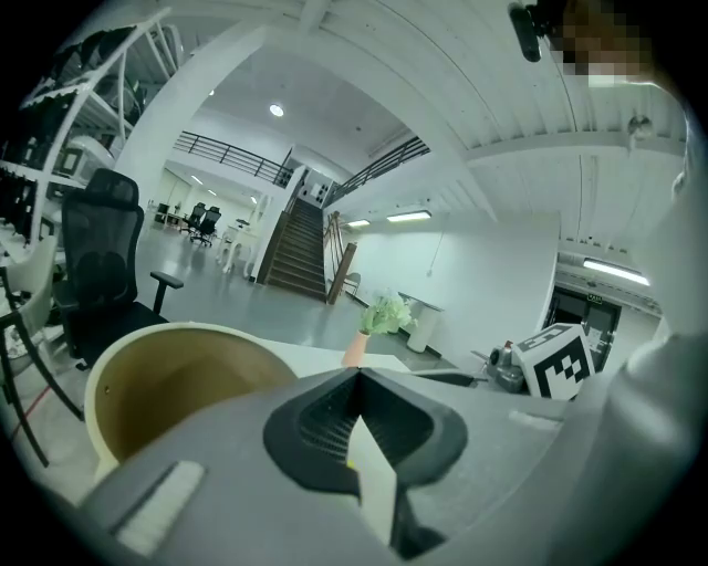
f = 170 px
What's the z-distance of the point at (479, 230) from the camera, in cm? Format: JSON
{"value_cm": 228.1}
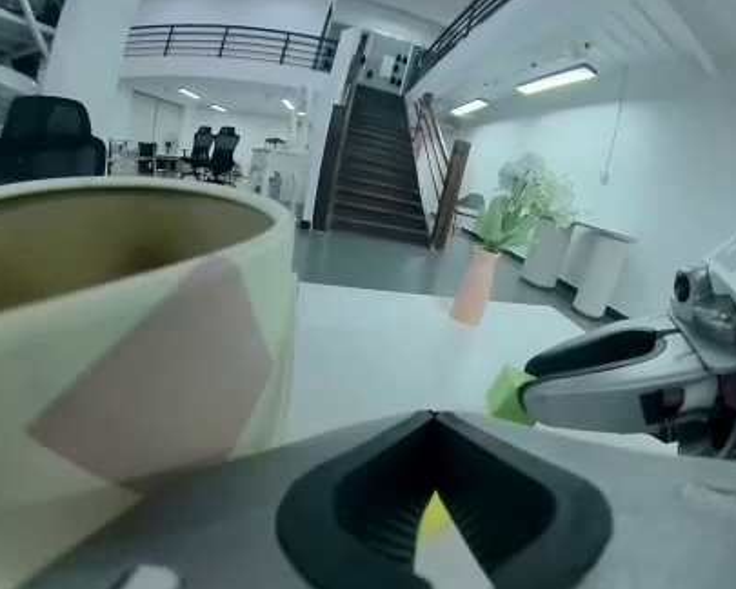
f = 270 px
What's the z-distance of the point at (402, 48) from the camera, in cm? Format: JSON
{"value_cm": 449.0}
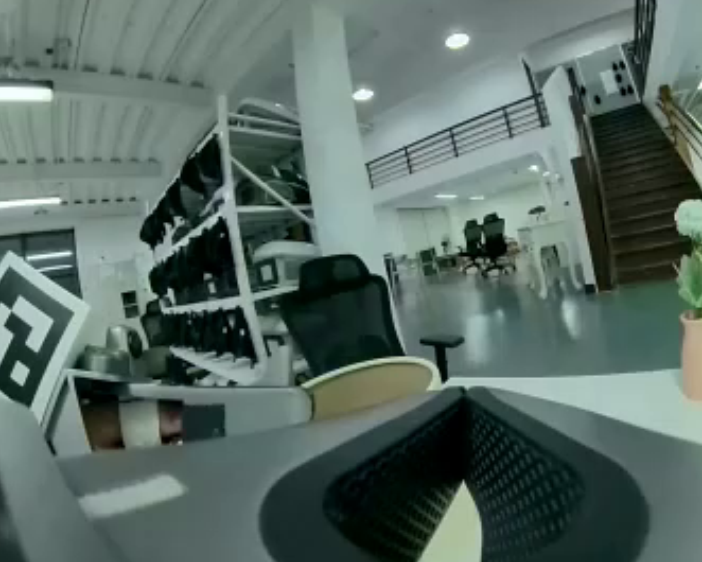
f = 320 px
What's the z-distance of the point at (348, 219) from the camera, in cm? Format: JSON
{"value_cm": 166.4}
